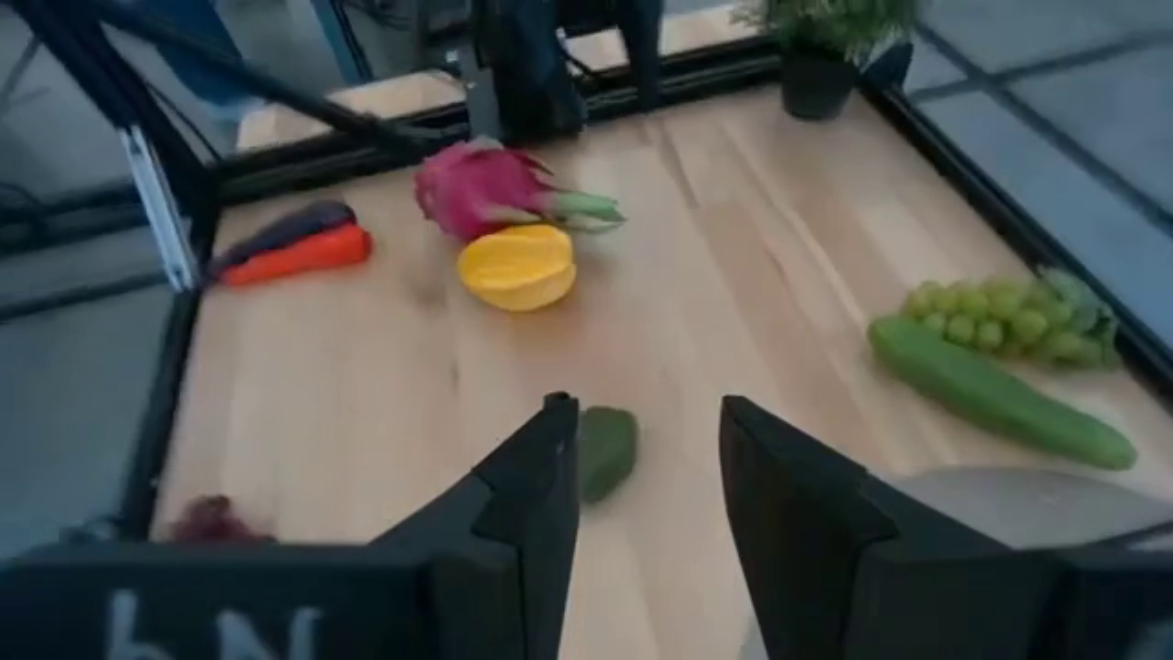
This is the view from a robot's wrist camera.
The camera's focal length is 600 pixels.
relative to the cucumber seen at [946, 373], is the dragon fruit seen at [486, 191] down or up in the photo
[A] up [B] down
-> [A]
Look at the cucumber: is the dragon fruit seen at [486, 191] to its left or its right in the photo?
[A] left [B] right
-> [A]
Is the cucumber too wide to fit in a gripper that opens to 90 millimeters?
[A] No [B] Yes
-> [A]
